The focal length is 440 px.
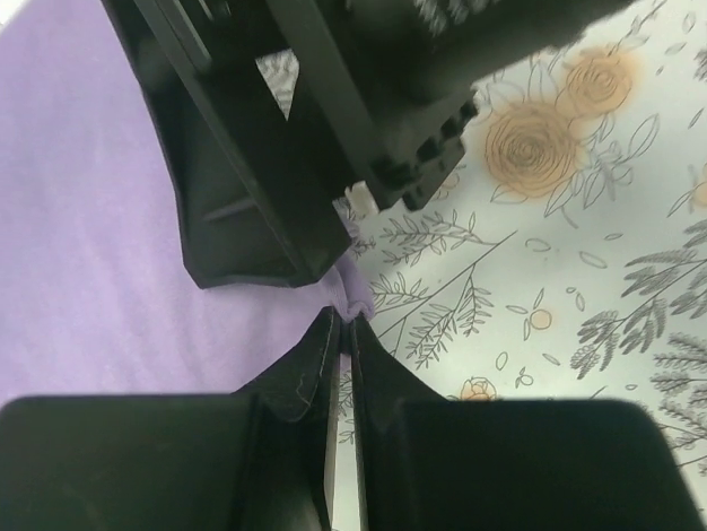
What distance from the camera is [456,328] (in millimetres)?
205

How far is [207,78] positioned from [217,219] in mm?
53

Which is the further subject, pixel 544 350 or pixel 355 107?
pixel 544 350

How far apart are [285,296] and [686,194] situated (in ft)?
0.597

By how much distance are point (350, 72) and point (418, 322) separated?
0.448ft

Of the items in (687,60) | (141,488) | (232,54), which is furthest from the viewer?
(687,60)

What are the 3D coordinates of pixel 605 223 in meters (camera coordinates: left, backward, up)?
(-0.113, -0.198, 0.019)

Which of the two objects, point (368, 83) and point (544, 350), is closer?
point (368, 83)

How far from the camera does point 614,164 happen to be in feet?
0.647

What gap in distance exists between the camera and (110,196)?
8.22 inches

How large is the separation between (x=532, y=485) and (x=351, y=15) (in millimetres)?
93

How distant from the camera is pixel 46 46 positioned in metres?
0.212

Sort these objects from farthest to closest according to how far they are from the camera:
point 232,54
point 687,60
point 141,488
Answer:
1. point 687,60
2. point 232,54
3. point 141,488

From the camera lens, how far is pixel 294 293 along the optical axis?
0.198 meters

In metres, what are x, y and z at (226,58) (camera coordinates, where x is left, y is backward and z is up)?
(0.026, -0.091, 0.043)

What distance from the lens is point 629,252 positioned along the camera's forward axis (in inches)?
7.74

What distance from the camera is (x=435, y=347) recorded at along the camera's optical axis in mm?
206

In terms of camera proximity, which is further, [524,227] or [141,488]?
[524,227]

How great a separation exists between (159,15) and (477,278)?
0.528 feet

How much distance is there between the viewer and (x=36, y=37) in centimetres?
21.2

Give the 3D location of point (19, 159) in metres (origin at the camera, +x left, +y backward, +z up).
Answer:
(0.164, -0.213, 0.052)

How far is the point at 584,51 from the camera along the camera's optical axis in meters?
0.198
